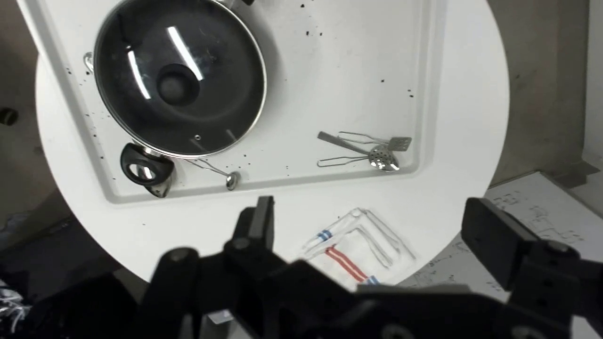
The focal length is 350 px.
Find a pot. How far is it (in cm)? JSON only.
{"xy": [176, 66], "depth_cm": 46.1}
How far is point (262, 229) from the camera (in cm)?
12.7
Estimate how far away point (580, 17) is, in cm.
118.7
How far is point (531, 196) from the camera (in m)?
1.321
